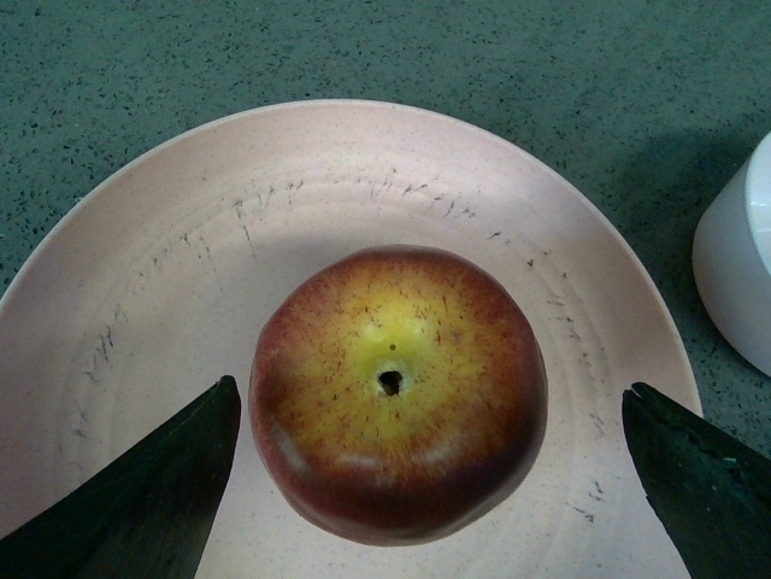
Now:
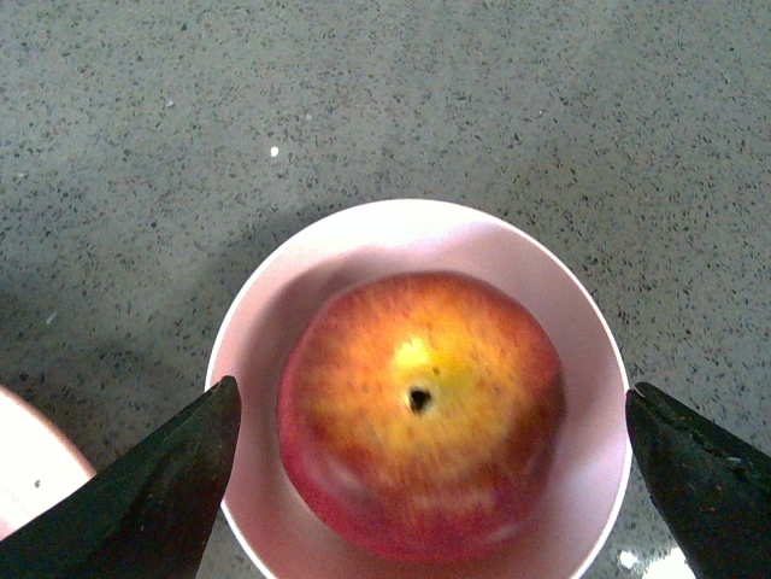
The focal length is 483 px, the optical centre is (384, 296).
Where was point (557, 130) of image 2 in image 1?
out of view
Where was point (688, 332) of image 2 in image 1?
out of view
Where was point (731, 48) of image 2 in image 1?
out of view
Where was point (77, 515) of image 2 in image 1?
on the gripper
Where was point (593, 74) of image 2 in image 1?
out of view
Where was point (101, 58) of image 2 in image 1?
out of view
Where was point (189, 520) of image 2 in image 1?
on the gripper
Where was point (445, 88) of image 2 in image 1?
out of view
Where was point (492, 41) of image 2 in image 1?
out of view
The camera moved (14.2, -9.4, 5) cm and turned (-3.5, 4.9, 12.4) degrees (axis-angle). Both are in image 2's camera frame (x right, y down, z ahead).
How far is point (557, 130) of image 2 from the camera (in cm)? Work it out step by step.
In image 1: out of view, so can't triangulate
Depth: about 22.1 cm
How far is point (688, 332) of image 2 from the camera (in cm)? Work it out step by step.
In image 1: out of view, so can't triangulate
Depth: about 19.2 cm
